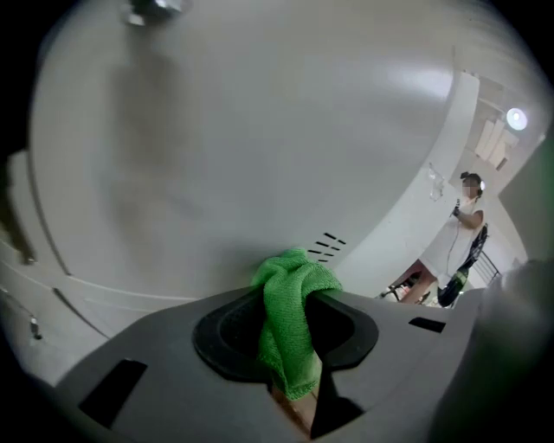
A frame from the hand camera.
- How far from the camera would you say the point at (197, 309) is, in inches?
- Around 2.1 in.
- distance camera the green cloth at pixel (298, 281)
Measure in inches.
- 3.4 in.
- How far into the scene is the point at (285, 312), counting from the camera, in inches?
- About 2.9 in.
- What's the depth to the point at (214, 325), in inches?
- That's 1.7 in.
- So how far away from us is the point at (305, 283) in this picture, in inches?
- Somewhere near 3.4 in.
